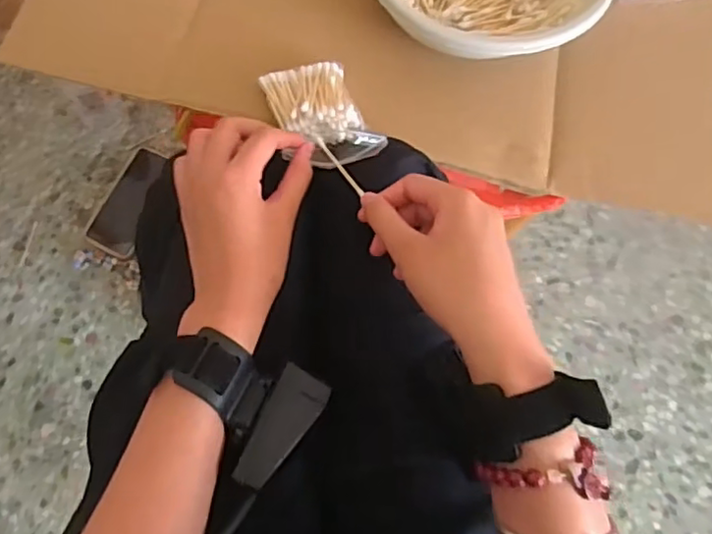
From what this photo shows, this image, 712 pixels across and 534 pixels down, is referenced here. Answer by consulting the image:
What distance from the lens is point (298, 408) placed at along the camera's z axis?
36.4 centimetres

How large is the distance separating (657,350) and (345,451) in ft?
2.222

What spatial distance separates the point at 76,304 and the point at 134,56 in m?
0.487

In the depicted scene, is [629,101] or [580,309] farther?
[580,309]

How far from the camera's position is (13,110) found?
0.923 m

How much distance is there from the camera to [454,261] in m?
0.338

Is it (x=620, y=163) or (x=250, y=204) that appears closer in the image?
(x=250, y=204)

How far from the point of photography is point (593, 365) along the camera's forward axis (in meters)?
0.916

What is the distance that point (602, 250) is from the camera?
3.223ft

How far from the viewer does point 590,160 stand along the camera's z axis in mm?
507

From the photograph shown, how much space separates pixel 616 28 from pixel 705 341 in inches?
22.54

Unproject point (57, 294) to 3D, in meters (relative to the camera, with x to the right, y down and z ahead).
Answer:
(-0.423, 0.040, 0.848)

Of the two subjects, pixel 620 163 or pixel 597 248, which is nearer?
pixel 620 163

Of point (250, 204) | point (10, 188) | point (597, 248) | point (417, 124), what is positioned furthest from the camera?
point (597, 248)

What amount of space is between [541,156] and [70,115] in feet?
2.366

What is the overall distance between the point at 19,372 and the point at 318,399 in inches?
25.05

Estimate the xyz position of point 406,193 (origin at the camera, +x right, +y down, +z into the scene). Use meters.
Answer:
(0.029, -0.047, 0.391)

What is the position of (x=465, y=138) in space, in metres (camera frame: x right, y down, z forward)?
(0.083, -0.103, 0.503)

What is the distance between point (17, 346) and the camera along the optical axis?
83.2 cm

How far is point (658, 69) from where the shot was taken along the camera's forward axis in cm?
53.4

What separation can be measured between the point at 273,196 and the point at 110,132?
66.8cm

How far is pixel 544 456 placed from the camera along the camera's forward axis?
32.0 cm

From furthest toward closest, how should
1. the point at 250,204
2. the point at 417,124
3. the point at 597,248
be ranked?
the point at 597,248 → the point at 417,124 → the point at 250,204
